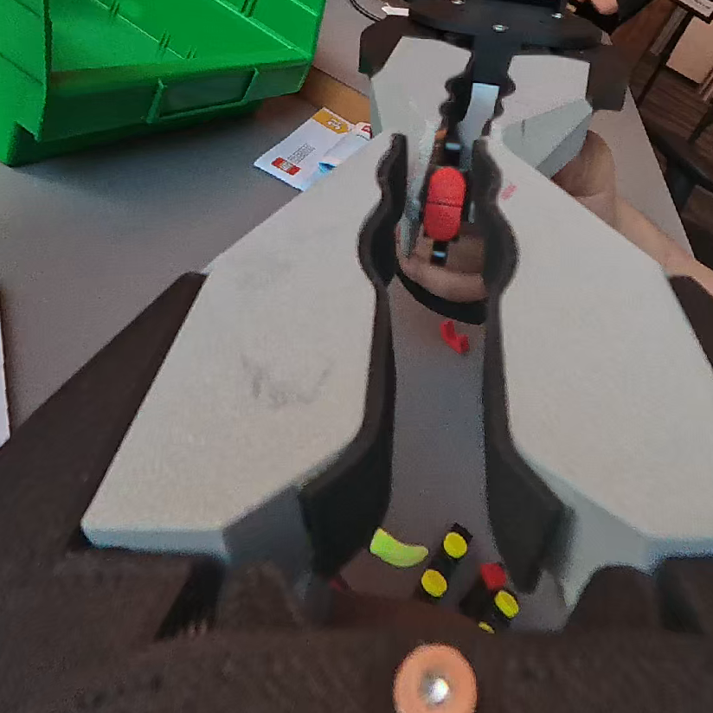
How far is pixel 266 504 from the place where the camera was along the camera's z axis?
7.2 centimetres

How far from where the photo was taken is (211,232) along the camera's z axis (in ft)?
1.122

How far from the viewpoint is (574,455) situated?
7.2cm

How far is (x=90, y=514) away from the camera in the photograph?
0.074 meters

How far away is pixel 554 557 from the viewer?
7.6 centimetres

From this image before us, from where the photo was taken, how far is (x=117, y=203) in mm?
328

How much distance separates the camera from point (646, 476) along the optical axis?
2.75 inches

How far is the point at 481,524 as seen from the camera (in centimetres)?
27.9

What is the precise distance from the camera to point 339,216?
0.105 metres
